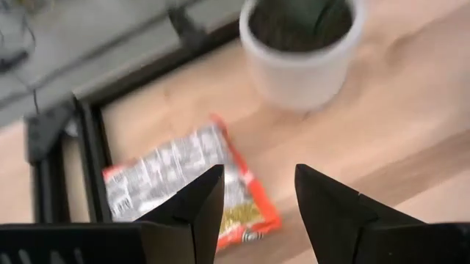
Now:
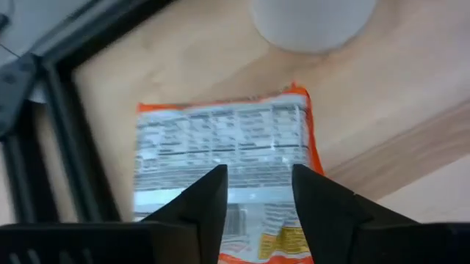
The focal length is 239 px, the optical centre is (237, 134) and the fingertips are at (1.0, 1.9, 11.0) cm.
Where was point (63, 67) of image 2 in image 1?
[95, 105]
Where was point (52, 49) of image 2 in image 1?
[89, 92]
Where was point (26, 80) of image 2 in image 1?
[64, 115]
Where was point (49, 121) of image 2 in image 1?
[77, 150]
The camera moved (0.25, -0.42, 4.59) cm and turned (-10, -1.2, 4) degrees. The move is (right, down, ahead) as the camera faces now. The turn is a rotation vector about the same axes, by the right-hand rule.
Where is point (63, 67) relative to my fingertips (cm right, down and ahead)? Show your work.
Same point in image 1: (95, 105)
Lens distortion: small
Without the rotation = (95, 105) rotated by (10, 1.2, -4) degrees = (94, 72)
Parallax in x = 94 - 63 = 31 px
Pixels from centre = 94 - 237 = -143 px
Depth = (focal length · move right - pixels from centre · move ahead) / parallax = (239 · 0.25 - (-143) · 4.59) / 31 = (59.75 - (-656.37)) / 31 = 716.12 / 31 = 23.1 cm
Right of the camera ≈ -17.0 cm
Down from the camera ≈ -6.5 cm
Offset = (right, down, depth) - fingertips = (-17.0, -6.5, 23.1) - (1.0, 1.9, 11.0) = (-18.0, -8.4, 12.1) cm
Is that point where the fingertips would close? no
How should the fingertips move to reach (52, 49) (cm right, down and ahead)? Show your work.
Same point in image 1: (89, 92)
Lens distortion: small
Without the rotation = (89, 92) rotated by (10, 1.2, -4) degrees = (86, 59)
Parallax in x = 86 - 52 = 34 px
Pixels from centre = 86 - 237 = -151 px
Depth = (focal length · move right - pixels from centre · move ahead) / parallax = (239 · 0.25 - (-151) · 4.59) / 34 = (59.75 - (-693.09)) / 34 = 752.84 / 34 = 22.1 cm
Right of the camera ≈ -17.4 cm
Down from the camera ≈ -8.0 cm
Offset = (right, down, depth) - fingertips = (-17.4, -8.0, 22.1) - (1.0, 1.9, 11.0) = (-18.4, -9.9, 11.1) cm
Is that point where the fingertips would close? no
